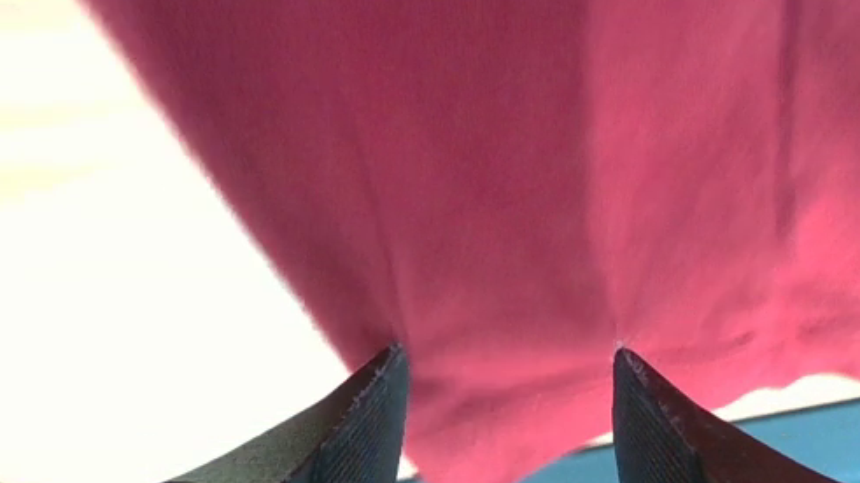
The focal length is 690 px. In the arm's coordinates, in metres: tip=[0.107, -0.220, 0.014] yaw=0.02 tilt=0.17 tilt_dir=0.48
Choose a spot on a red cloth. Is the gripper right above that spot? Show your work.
Red cloth: at (542, 109)
Spot straight below the gripper: (504, 347)
Gap right in the picture ~ 0.006 m
Gap up in the picture ~ 0.060 m
Picture right, in the arm's axes = (cos(yaw), sin(yaw)) = (cos(0.02), sin(0.02)) = (1.000, 0.020)
Picture up, in the arm's axes = (-sin(yaw), cos(yaw)) = (-0.020, 1.000)
Move = gap right * picture right + gap up * picture up = 0.006 * (1.000, 0.020) + 0.060 * (-0.020, 1.000) = (0.005, 0.060) m
Target = tip + move = (0.107, -0.220) + (0.005, 0.060) = (0.112, -0.160) m
Length of the move = sqrt(0.005**2 + 0.060**2) = 0.060 m
Lined up (within 0.02 m)? 0.060 >= 0.02, so no
